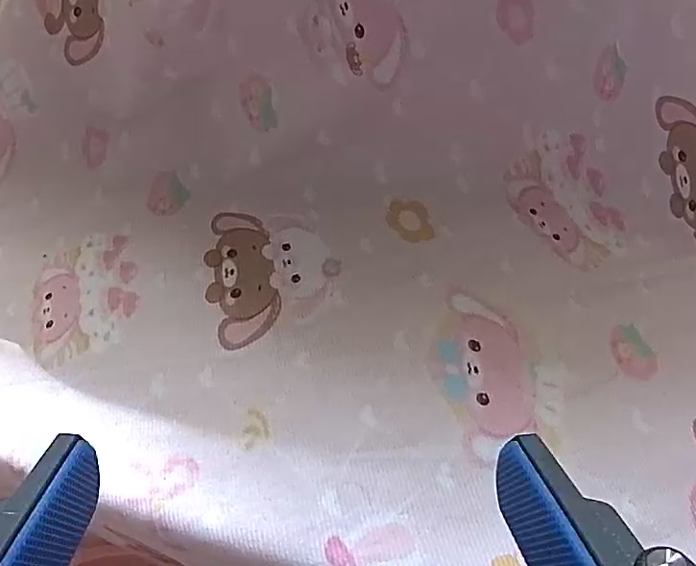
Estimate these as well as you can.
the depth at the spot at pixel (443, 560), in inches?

I'd say 7.3 in.

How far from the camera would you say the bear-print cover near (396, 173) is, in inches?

Approximately 12.8 in.

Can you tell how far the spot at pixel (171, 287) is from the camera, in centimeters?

28.8 cm from the camera.

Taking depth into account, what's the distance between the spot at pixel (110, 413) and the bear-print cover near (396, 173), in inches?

Around 7.7 in, point to point.

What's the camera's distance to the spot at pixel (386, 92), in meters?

About 0.296 m.

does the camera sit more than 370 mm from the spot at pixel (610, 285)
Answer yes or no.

No.

